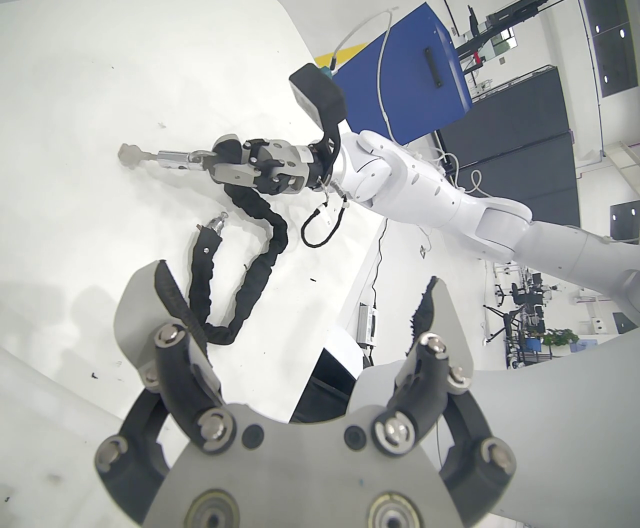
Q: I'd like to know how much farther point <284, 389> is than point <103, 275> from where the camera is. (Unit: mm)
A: 132
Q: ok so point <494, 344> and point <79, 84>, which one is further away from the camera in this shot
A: point <494, 344>
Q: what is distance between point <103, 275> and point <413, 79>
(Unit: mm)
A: 1143
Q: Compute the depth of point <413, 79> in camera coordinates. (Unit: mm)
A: 868
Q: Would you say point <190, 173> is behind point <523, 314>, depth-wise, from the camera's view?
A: nope
